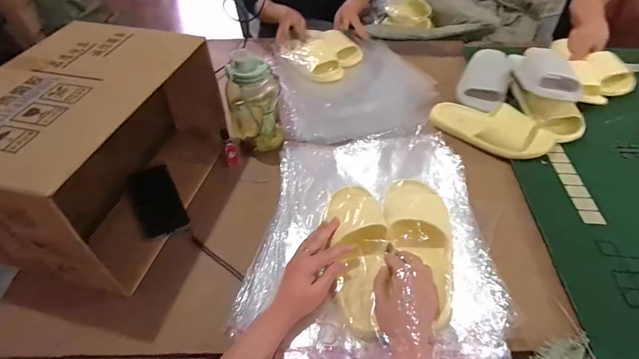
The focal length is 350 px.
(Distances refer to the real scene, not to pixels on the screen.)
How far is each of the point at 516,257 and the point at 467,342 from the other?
0.193 metres

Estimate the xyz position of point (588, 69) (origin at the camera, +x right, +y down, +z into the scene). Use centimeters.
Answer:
(64.6, -26.4, 84.6)

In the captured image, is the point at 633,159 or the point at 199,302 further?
the point at 633,159

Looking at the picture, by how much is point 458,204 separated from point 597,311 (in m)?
0.257

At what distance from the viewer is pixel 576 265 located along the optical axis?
23.37 inches

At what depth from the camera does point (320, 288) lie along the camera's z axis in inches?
20.41

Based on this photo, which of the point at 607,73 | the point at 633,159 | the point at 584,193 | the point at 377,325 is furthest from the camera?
the point at 607,73

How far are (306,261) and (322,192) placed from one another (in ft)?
0.496

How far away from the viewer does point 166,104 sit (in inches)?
30.30

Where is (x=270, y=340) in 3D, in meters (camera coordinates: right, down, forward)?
(-0.067, 0.219, 0.479)

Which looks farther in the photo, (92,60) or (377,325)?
(92,60)

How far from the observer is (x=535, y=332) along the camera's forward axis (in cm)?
52.2

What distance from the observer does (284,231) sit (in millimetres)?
612

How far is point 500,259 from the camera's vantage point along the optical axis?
605mm

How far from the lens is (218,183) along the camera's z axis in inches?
28.49

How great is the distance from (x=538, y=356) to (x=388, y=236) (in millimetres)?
256

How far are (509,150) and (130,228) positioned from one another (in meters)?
0.776

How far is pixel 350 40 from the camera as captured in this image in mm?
1021

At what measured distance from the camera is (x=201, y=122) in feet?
2.771

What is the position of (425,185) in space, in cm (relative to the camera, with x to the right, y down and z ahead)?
(18.9, 1.1, 62.9)

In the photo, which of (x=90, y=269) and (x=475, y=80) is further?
(x=475, y=80)

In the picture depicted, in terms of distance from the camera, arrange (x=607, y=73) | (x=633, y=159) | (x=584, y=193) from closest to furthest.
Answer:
(x=584, y=193)
(x=633, y=159)
(x=607, y=73)

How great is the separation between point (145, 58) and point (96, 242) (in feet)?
1.215
